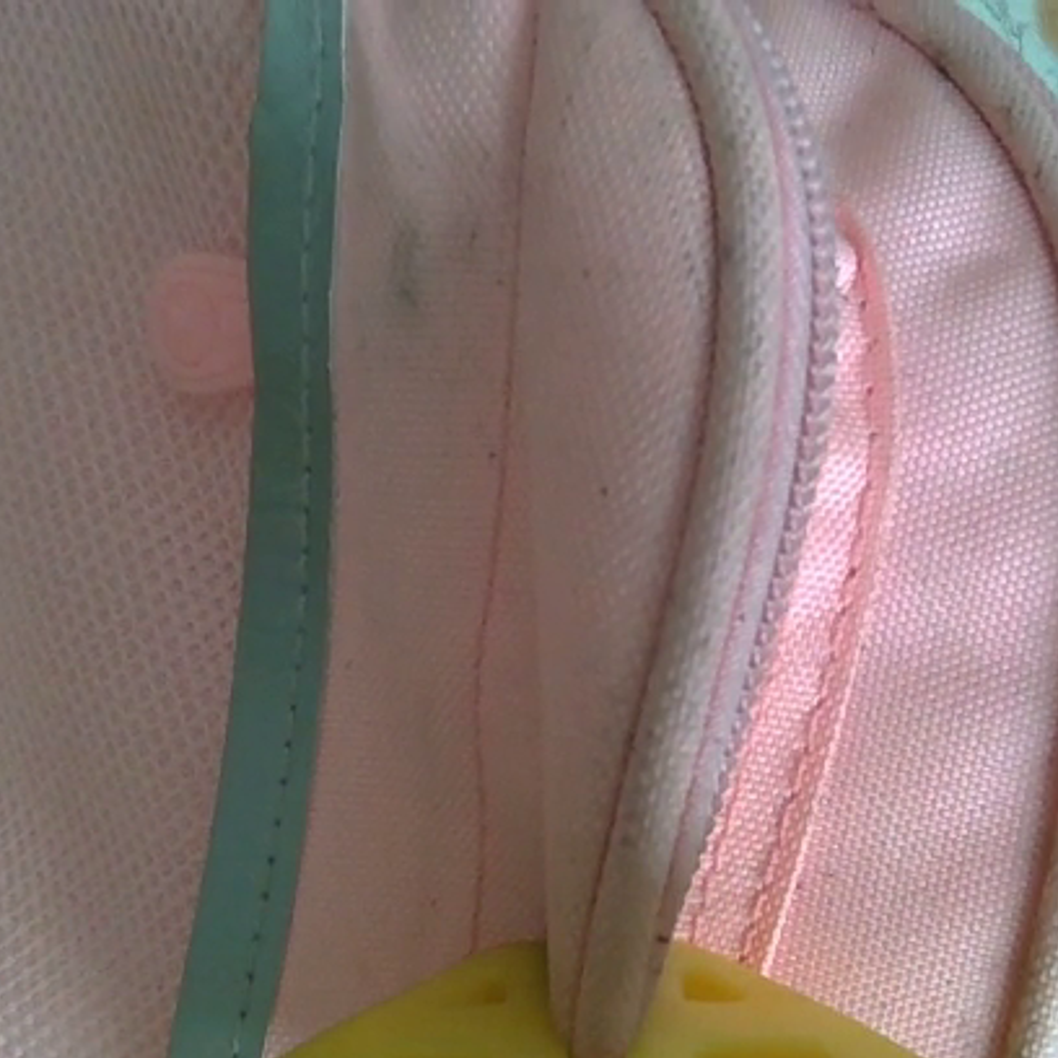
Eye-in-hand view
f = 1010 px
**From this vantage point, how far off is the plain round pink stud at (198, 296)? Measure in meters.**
0.103 meters

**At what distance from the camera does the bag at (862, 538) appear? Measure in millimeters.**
99 millimeters

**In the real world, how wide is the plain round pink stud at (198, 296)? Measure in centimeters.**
1.0 centimeters

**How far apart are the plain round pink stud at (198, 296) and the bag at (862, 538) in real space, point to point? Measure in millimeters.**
72 millimeters

